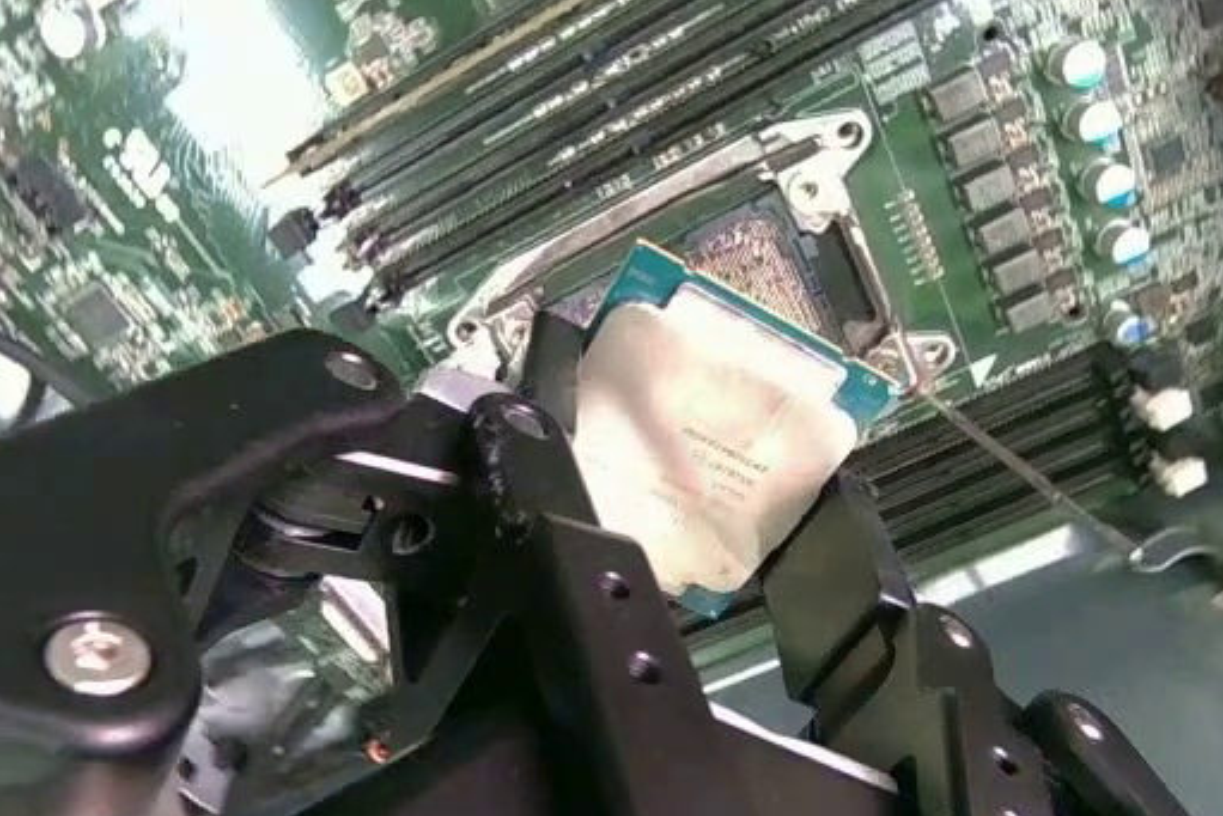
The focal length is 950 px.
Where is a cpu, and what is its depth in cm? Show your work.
Location: (714, 455)
Opposite edges: (580, 370), (810, 503)
Apparent size = √((810 − 580)² + (503 − 370)²) = 266 px
Real size ≈ 4.2 cm
Distance from the camera = focal length × real size / apparent size = 950 × 4.2 / 266 = 15.0 cm
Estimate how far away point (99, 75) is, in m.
0.193
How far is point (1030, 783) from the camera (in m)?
0.093
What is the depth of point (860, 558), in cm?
13.4
